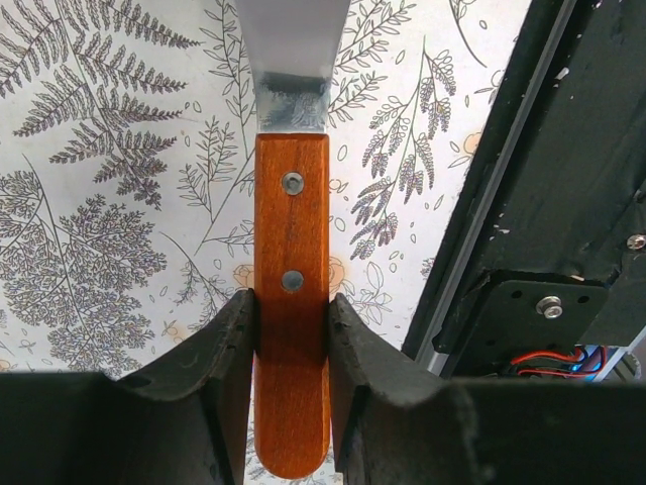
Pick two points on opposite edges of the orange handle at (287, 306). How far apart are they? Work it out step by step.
True size ≈ 2.0 cm
Opposite edges: (258, 306), (326, 306)
Size in pixels = 326 − 258 = 68 px
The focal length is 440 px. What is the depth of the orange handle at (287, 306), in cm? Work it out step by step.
Distance from the camera = focal length × true size ÷ size in pixels = 440 × 2.0 ÷ 68 = 12.9 cm
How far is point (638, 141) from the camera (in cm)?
19.9
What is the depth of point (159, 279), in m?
0.25
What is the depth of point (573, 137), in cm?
19.8
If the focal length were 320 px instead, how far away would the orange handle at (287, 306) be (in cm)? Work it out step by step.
Distance from the camera = focal length × true size ÷ size in pixels = 320 × 2.0 ÷ 68 = 9.4 cm
